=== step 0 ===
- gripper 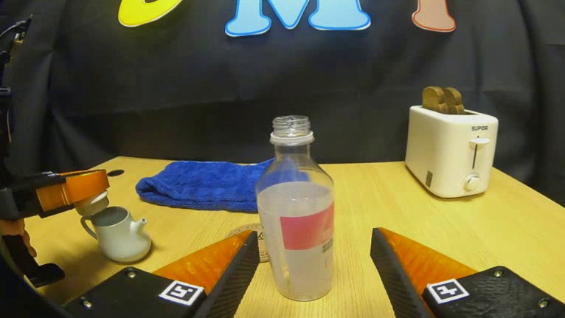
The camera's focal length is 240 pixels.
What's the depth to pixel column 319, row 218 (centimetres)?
14.6 centimeters
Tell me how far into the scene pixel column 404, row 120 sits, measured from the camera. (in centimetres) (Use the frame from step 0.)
50.0 centimeters
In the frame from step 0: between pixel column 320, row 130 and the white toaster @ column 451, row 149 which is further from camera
pixel column 320, row 130
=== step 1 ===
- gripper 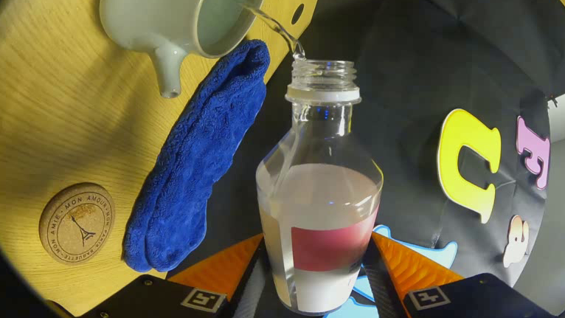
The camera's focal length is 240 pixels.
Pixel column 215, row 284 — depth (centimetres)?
8.5 centimeters
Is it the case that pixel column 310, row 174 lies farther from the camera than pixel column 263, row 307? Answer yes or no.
no
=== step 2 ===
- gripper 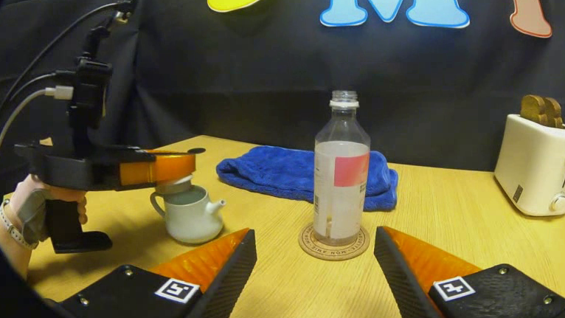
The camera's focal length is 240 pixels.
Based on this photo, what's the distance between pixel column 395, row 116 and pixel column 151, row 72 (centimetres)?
96.6 centimeters
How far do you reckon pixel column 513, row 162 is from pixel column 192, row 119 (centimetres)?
92.2 centimeters
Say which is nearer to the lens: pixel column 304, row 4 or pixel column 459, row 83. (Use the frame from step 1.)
pixel column 304, row 4
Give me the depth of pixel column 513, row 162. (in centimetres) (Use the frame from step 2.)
25.7 centimeters
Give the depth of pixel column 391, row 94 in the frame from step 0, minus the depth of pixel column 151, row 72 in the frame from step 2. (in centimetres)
-36.4 centimeters
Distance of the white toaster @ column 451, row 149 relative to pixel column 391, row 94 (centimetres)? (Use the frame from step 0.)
25.2 centimeters
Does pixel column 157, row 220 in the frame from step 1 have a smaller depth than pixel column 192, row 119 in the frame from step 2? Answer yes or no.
yes
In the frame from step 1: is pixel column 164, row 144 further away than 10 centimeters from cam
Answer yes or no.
yes
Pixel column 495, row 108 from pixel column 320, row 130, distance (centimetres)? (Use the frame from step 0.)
49.8 centimeters
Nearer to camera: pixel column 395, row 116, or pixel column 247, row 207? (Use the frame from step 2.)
pixel column 247, row 207
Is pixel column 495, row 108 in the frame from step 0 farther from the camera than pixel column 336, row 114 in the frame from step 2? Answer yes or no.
yes
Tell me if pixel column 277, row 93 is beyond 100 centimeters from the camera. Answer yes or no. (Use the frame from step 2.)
no
